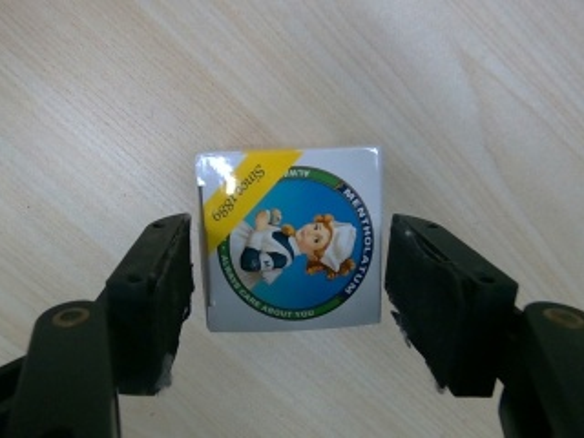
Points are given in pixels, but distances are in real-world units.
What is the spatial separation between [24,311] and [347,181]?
0.149m

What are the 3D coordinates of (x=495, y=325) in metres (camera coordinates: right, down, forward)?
(0.036, 0.019, 0.073)

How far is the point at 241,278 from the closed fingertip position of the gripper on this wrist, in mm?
21

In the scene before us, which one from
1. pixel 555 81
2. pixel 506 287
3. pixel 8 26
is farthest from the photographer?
pixel 555 81

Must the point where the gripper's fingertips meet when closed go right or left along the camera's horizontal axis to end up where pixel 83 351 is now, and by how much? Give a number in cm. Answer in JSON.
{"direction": "left", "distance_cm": 2.9}

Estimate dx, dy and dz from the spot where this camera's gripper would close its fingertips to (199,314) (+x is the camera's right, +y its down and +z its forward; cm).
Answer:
(-3.7, 3.4, 5.0)

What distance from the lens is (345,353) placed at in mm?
172

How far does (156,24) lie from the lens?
14.1 cm

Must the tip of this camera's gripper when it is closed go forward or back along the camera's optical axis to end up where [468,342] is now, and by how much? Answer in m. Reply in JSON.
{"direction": "back", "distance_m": 0.038}

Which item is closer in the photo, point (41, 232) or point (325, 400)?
point (41, 232)

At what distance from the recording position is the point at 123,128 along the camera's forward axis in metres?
0.147

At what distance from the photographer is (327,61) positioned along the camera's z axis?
0.489 ft

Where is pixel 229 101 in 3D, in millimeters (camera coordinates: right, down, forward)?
(-24, -45, 149)

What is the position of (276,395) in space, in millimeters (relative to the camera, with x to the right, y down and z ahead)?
(-7, 77, 173)

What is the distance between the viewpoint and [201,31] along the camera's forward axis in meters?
0.143

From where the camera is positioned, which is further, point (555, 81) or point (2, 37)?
point (555, 81)

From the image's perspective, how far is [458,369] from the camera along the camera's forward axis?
0.076 m

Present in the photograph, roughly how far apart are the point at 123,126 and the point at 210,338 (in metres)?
0.093

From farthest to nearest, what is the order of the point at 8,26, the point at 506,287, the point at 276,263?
the point at 8,26
the point at 276,263
the point at 506,287

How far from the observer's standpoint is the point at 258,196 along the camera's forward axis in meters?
0.092

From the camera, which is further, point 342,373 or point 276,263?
point 342,373

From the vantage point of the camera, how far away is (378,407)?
178 millimetres

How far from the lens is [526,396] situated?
0.066 meters

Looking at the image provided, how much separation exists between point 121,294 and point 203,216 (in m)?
0.031

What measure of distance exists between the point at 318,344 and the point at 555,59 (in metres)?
0.142

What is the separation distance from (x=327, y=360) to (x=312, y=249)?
0.305ft

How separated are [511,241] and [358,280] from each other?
102mm
